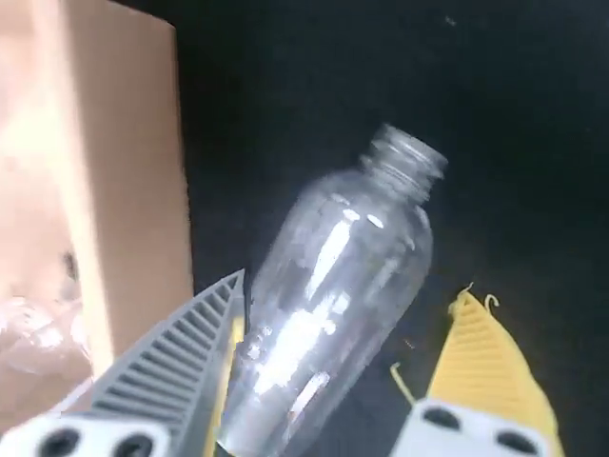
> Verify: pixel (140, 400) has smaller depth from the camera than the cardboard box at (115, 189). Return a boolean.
True
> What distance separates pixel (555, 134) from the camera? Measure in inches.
5.3 inches.
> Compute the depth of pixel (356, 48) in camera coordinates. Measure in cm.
14.6 centimeters.
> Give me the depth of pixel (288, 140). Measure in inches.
6.3 inches.
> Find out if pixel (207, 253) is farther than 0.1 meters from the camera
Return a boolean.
True
